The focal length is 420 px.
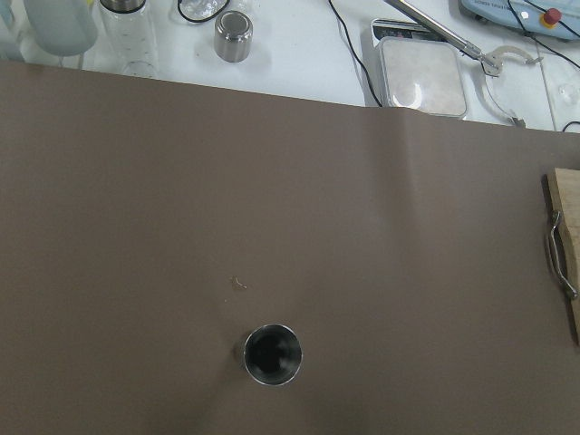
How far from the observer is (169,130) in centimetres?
49.4

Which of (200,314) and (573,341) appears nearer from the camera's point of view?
(200,314)

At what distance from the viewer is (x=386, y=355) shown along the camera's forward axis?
0.467 meters

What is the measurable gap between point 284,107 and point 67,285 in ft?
1.050

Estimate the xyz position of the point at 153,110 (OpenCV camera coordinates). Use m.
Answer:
(-0.161, -0.130, 0.497)

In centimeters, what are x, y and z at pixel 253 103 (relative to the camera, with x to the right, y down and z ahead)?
(-4.7, -14.5, 52.8)

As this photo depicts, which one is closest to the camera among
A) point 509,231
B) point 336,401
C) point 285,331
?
point 285,331

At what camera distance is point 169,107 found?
50.3 cm

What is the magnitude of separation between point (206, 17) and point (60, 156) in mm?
352

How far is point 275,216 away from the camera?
1.606ft

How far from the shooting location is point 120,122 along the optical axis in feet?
1.588

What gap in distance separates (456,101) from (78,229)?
0.584 m

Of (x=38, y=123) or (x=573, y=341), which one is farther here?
(x=573, y=341)

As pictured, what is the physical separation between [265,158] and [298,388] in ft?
0.861

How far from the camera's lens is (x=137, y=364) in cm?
41.2

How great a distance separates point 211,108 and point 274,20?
0.286 m

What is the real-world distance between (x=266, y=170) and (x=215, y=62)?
0.839ft

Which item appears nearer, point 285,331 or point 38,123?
point 285,331

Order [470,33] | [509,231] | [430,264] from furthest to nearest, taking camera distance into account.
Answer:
[470,33] > [509,231] > [430,264]

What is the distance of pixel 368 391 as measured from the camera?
1.480ft

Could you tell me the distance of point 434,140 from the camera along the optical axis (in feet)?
1.865

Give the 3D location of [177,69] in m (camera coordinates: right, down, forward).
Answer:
(-0.172, -0.228, 0.638)

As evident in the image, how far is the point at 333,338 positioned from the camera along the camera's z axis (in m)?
0.460
